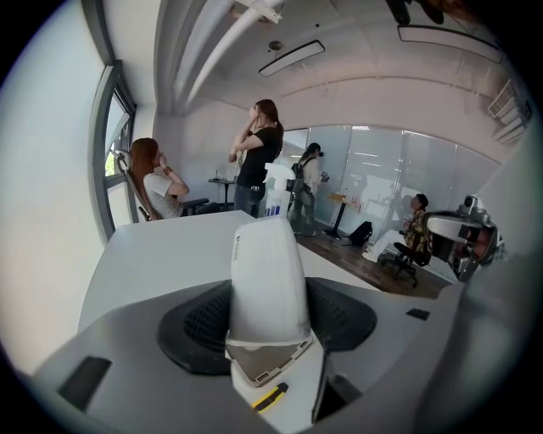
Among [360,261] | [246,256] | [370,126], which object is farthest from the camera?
[370,126]

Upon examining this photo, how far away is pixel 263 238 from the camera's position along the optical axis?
97mm

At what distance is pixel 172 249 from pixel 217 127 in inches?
123.55

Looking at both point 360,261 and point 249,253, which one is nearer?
point 249,253

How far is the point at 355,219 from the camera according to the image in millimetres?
2432

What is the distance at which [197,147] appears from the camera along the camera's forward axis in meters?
2.324

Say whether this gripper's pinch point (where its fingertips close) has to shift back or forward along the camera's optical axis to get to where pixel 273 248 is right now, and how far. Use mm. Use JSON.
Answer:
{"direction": "back", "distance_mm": 20}

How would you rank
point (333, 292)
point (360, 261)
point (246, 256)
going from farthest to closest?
point (360, 261) > point (246, 256) > point (333, 292)

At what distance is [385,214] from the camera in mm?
1979

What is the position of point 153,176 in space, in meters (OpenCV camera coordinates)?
(-0.777, -0.268, 0.664)

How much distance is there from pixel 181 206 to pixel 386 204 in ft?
10.287

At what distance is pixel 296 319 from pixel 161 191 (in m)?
0.979

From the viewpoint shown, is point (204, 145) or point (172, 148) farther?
point (204, 145)

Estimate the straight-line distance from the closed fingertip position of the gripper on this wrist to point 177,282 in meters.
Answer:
0.255

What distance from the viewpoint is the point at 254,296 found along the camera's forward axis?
72 millimetres

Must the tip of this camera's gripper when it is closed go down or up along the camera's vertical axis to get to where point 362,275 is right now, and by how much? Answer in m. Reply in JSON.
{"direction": "down", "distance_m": 0.716}

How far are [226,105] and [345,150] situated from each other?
2932mm

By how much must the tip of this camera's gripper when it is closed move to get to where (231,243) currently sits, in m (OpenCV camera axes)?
(-0.132, 0.035, 0.288)

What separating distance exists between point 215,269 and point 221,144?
3130 millimetres

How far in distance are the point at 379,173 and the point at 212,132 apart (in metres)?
3.602

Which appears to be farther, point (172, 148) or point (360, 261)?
point (172, 148)

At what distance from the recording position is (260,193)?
111.7 centimetres

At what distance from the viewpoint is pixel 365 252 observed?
5.880ft

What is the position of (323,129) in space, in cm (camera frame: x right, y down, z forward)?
(134.6, -218.0, 268.3)

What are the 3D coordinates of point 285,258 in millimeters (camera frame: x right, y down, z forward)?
(11, 29, 84)

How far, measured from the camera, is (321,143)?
9.196ft

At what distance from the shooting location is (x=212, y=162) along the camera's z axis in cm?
264.5
